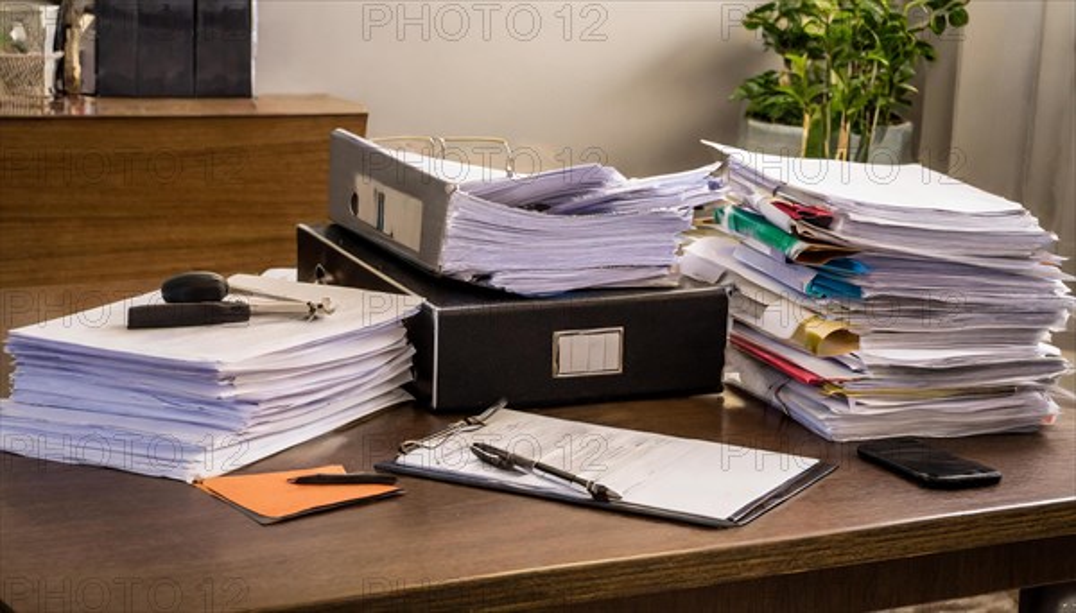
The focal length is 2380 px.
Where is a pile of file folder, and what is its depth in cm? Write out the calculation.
Location: (886, 300)
Edge pixels: (703, 232), (1069, 368)
Size in pixels = √((1069 − 703)² + (368 − 232)²) = 390 px
Actual size ≈ 37.1 cm
Depth = focal length × actual size ÷ size in pixels = 2380 × 37.1 ÷ 390 = 226.4 cm
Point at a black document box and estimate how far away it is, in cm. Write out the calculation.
Location: (535, 332)
Edge pixels: (298, 275), (721, 364)
Size in pixels = √((721 − 298)² + (364 − 275)²) = 432 px
Actual size ≈ 41.5 cm
Depth = focal length × actual size ÷ size in pixels = 2380 × 41.5 ÷ 432 = 228.6 cm
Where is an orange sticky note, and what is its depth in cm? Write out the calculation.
Location: (289, 495)
Edge pixels: (196, 486), (402, 492)
Size in pixels = √((402 − 196)² + (492 − 486)²) = 206 px
Actual size ≈ 17.4 cm
Depth = focal length × actual size ÷ size in pixels = 2380 × 17.4 ÷ 206 = 201.0 cm
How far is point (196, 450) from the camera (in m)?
2.068
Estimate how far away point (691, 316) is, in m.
2.334
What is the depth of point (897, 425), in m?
2.254
